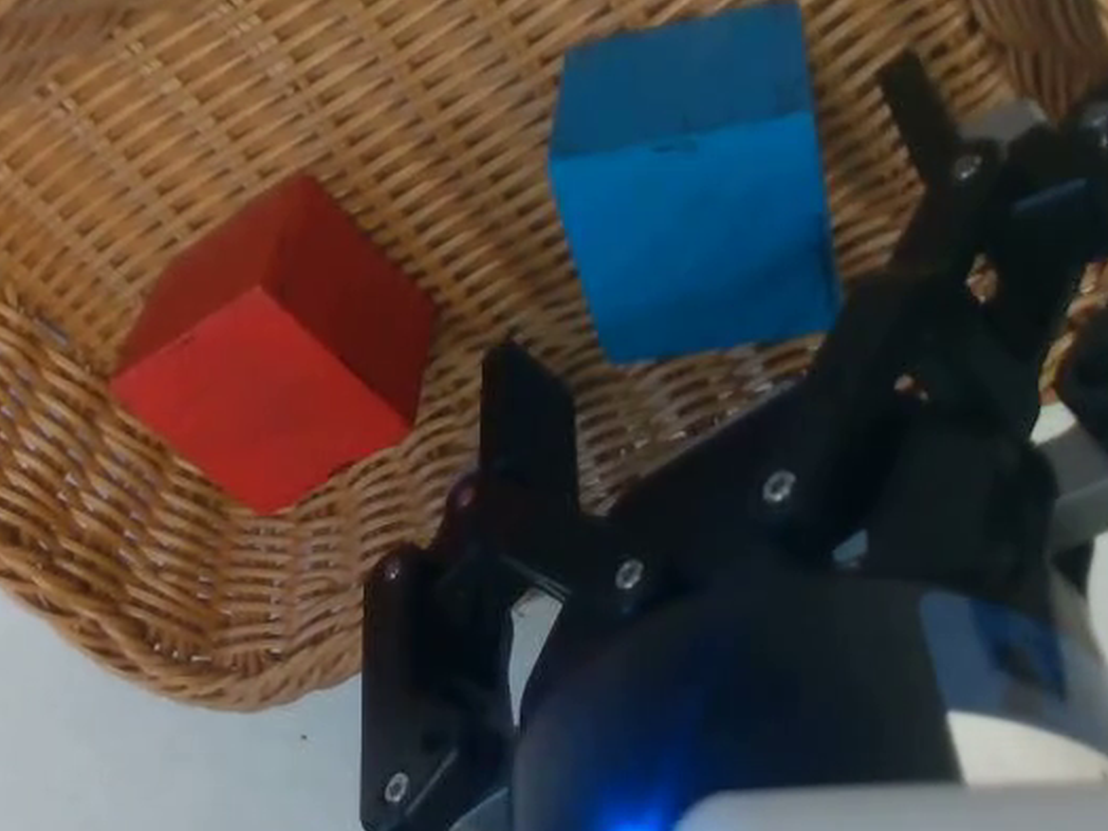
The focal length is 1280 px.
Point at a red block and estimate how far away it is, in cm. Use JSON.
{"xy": [273, 358], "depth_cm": 27.4}
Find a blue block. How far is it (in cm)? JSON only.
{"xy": [684, 142], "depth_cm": 23.5}
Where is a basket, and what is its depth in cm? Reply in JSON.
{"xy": [142, 47], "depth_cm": 29.2}
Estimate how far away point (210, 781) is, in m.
0.50
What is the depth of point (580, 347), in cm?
32.9
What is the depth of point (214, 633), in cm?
35.7
